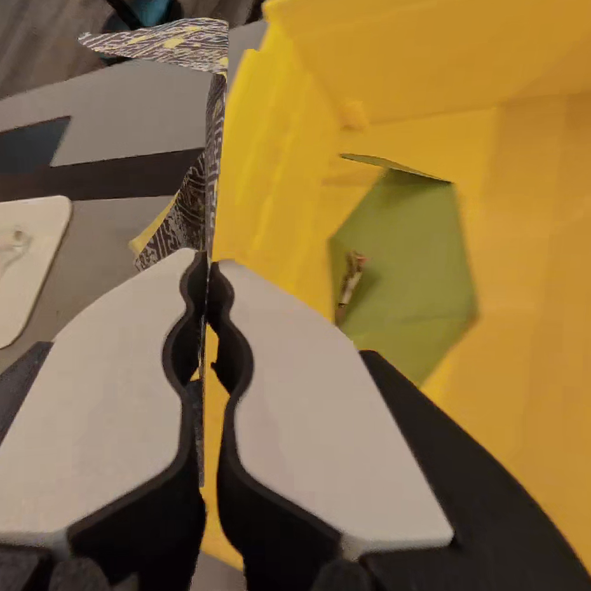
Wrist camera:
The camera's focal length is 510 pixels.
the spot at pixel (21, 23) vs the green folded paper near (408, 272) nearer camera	green folded paper near (408, 272)
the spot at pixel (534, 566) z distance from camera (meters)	0.066
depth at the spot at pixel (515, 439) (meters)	0.249
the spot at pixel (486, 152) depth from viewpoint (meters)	0.316
